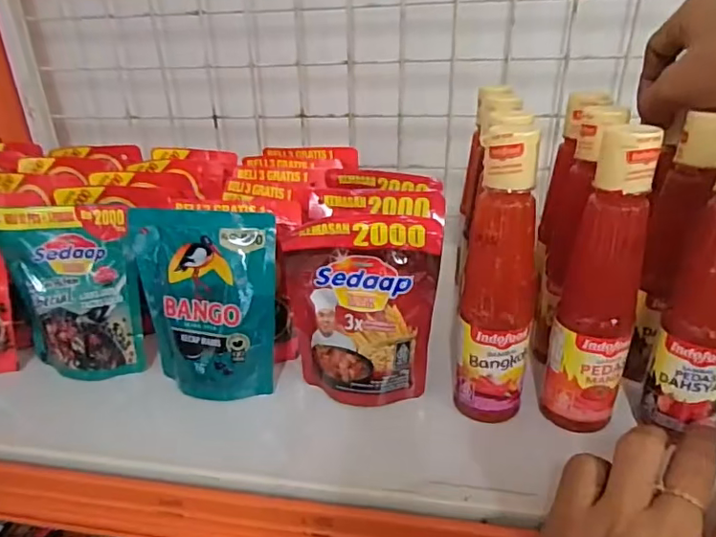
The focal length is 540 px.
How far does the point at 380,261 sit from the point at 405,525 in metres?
0.141

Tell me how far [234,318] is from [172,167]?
0.686ft

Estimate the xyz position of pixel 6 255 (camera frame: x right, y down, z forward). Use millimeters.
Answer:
(-229, -8, 347)

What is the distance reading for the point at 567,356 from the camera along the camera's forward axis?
292mm

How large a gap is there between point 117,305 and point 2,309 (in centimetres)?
8.1

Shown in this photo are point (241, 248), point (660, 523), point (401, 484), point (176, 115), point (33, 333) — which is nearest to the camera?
point (660, 523)

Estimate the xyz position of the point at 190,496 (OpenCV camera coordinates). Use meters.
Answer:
(-0.088, 0.120, 0.276)

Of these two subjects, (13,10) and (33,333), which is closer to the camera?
(33,333)

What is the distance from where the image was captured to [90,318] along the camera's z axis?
13.86 inches

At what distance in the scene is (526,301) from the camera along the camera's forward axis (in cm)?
28.7

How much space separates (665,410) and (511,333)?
0.306 feet

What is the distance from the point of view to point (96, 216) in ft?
1.121

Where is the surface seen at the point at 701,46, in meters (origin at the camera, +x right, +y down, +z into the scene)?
(0.168, -0.108, 0.275)

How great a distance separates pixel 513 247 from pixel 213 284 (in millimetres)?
172

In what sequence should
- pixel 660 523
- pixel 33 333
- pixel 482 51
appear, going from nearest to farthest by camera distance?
pixel 660 523 → pixel 33 333 → pixel 482 51

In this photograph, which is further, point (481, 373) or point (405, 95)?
point (405, 95)

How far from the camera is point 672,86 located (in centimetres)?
29.2

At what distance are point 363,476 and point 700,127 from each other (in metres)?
0.258

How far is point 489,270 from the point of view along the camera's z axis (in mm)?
280

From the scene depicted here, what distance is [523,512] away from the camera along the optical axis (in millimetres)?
257

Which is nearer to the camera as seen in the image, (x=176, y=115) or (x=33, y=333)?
(x=33, y=333)

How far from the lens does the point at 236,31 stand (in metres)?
0.593

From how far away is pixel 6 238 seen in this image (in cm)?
34.3
